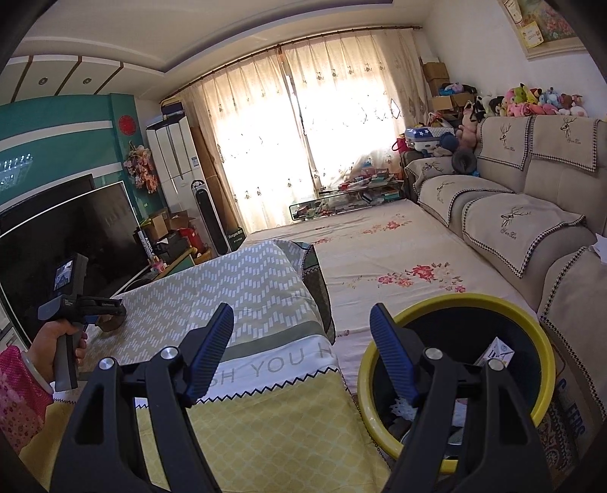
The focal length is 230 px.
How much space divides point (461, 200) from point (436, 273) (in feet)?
1.747

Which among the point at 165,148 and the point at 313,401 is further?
the point at 165,148

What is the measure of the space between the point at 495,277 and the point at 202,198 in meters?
2.540

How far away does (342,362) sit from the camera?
29.72 inches

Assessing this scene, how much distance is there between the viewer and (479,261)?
980 millimetres

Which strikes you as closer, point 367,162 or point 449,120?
point 449,120

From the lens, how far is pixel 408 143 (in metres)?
2.023

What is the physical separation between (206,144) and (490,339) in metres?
3.134

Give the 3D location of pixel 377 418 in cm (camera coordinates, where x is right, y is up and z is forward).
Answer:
(6.9, -15.6, 16.2)

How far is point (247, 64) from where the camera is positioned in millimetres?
2131

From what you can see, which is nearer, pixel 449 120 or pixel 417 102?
pixel 449 120

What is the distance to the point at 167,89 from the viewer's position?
7.105 ft

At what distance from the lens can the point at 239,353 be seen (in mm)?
232

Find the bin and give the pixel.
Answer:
[539, 334]

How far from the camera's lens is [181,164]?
2268 mm

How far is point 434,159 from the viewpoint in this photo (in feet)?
5.656

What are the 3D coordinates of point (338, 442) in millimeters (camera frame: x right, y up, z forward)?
(27, -138, 120)

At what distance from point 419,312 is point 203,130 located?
3078 millimetres
